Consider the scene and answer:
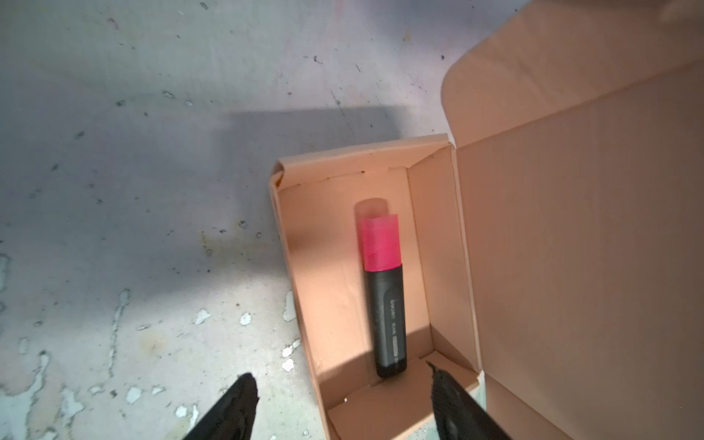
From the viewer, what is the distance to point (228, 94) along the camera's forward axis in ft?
0.446

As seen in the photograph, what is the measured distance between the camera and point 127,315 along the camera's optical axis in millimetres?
127

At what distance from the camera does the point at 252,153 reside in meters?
0.143

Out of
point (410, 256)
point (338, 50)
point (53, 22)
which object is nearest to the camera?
point (53, 22)

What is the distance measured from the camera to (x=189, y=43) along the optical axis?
0.128m

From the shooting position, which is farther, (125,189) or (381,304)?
(381,304)

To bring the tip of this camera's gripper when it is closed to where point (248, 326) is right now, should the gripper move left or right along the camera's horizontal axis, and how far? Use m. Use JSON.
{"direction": "left", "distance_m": 0.058}

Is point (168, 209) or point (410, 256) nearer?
point (168, 209)

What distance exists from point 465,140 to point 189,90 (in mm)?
146

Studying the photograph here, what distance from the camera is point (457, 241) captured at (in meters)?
0.151

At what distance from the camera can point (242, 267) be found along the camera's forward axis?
145 millimetres

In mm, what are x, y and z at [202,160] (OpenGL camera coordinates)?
(-77, 38, -134)

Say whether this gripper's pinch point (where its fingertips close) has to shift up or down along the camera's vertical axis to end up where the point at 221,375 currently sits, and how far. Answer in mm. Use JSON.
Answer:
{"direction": "down", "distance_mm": 26}

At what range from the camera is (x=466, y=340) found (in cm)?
16.1

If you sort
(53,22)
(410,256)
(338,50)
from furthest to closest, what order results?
(410,256), (338,50), (53,22)

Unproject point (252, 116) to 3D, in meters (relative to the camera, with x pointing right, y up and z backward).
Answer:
(-0.053, 0.064, -0.141)

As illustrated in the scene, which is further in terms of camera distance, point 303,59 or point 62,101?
point 303,59

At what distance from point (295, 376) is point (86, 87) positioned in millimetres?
181

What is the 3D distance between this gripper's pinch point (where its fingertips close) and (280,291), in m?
0.074

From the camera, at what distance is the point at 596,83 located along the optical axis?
7.8cm

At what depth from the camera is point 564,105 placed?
0.087 m

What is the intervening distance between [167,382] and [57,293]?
6.6cm

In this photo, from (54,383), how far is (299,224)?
13.8 cm

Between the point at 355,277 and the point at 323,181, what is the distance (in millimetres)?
65

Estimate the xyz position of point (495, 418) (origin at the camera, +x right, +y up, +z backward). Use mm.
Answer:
(88, -99, -143)

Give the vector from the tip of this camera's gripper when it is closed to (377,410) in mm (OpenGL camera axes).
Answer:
(22, -54, -63)

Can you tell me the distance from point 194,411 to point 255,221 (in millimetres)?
107
